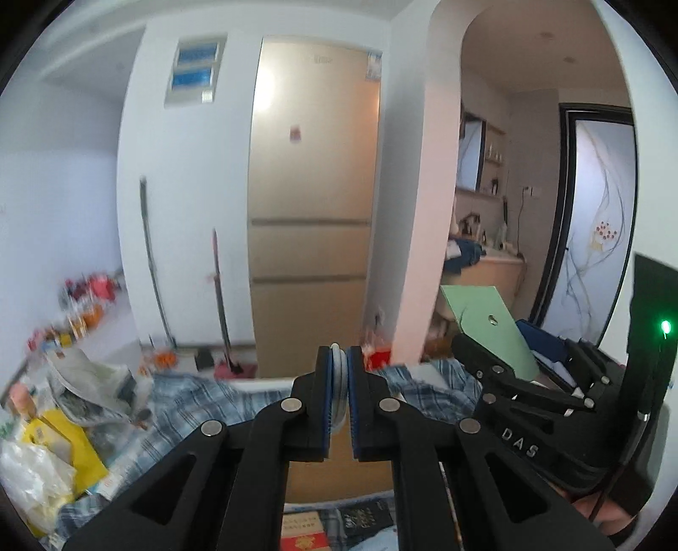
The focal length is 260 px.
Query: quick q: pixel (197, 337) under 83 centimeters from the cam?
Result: no
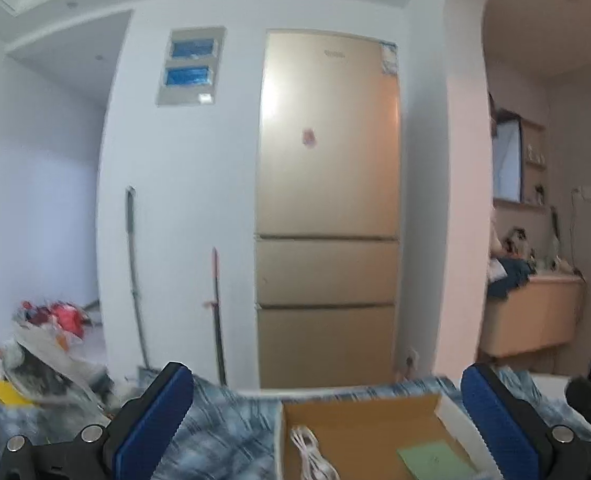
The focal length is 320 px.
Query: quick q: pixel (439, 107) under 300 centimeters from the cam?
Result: yes
